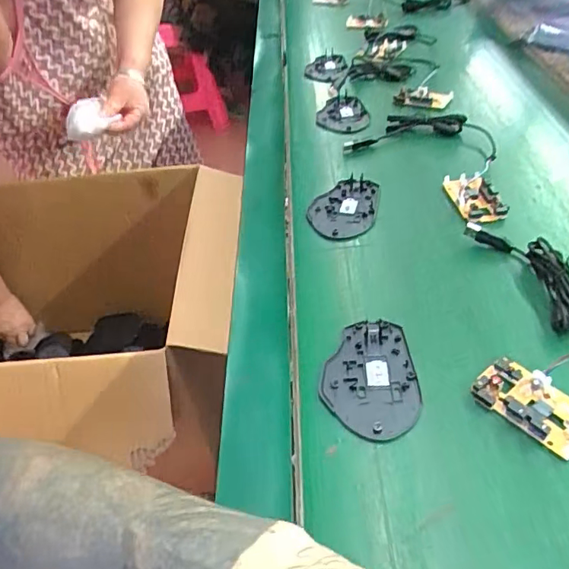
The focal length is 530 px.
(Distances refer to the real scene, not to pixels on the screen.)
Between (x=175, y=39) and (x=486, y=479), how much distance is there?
2.51 metres

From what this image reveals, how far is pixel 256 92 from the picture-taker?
90.5cm

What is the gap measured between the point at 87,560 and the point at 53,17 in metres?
0.80

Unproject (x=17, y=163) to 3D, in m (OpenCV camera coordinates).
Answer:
(-0.569, -0.257, 1.120)

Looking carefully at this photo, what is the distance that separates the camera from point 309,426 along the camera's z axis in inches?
15.31

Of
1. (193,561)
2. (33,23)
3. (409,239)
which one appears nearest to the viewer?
(193,561)

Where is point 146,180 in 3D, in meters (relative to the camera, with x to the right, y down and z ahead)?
(-0.232, -0.174, 0.883)

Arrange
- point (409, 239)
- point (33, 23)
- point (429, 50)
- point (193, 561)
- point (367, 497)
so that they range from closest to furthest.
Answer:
point (193, 561) → point (367, 497) → point (409, 239) → point (33, 23) → point (429, 50)

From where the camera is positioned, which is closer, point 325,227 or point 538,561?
point 538,561

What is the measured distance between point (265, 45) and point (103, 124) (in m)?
0.46

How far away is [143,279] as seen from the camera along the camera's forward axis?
3.501 ft

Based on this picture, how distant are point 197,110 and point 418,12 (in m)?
1.79

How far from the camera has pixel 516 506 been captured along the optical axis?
1.084ft

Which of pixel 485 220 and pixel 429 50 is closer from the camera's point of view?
pixel 485 220

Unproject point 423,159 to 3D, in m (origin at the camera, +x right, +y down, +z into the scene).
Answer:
(0.178, -0.160, 0.675)

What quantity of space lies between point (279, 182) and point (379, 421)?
35.8 centimetres

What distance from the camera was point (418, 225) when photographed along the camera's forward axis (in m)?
0.56

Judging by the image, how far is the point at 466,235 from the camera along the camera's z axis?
0.53m

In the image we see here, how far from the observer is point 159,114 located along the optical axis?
114.9 centimetres

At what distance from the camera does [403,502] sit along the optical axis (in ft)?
1.11

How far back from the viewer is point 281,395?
1.356 feet

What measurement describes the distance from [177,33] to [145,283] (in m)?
1.74
